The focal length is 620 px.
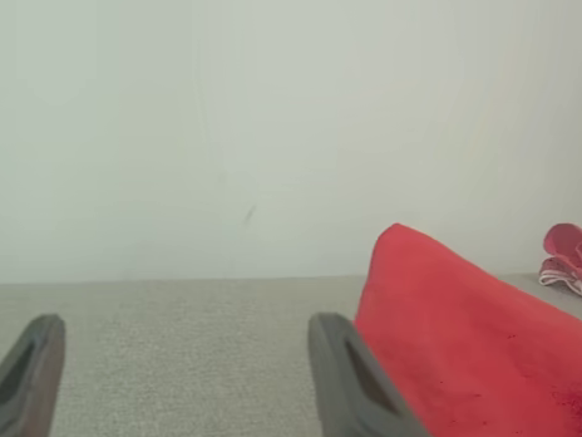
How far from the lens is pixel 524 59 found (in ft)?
2.295

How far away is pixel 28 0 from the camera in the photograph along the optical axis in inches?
19.43

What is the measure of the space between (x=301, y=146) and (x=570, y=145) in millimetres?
327

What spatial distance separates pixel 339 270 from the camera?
69.1cm

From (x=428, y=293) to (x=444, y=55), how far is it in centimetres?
40.5

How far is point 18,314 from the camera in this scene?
1.140ft

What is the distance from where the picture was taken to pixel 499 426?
256mm

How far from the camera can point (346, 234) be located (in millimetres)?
680

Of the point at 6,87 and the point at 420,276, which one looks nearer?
the point at 420,276

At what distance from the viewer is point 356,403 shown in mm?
85

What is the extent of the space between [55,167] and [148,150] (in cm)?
8.8

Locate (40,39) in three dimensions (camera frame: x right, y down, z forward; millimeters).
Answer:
(-210, -153, 505)

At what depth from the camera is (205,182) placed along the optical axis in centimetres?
60.0

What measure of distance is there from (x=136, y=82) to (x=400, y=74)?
26.4 cm

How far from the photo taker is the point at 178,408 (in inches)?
11.16

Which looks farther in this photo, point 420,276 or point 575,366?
point 420,276

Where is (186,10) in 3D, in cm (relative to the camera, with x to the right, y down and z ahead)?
(-9.2, -18.0, 54.8)

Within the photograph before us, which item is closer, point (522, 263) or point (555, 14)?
point (555, 14)

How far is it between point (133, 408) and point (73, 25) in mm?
365

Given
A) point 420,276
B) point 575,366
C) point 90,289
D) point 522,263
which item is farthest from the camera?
point 522,263

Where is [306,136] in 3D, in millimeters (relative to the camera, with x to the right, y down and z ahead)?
(13, -80, 628)

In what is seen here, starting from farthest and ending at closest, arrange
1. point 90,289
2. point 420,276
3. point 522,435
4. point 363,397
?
point 90,289, point 420,276, point 522,435, point 363,397

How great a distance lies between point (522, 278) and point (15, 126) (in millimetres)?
469
